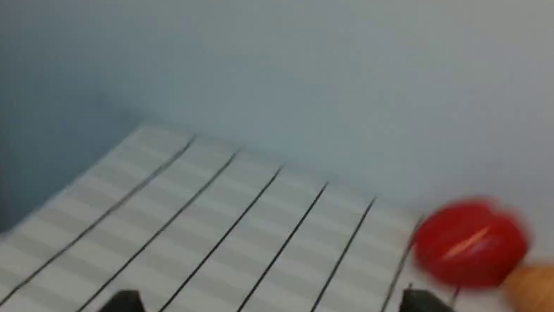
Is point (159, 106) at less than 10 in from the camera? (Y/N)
N

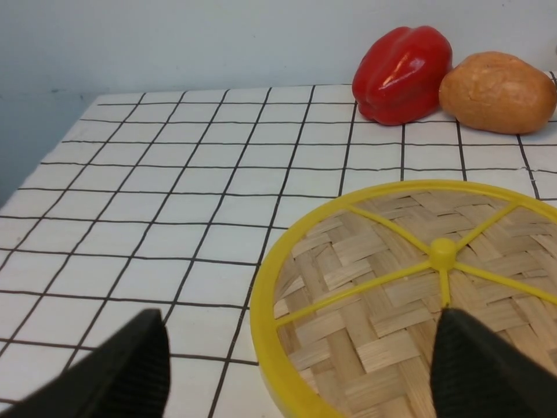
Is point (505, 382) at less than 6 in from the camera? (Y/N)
Y

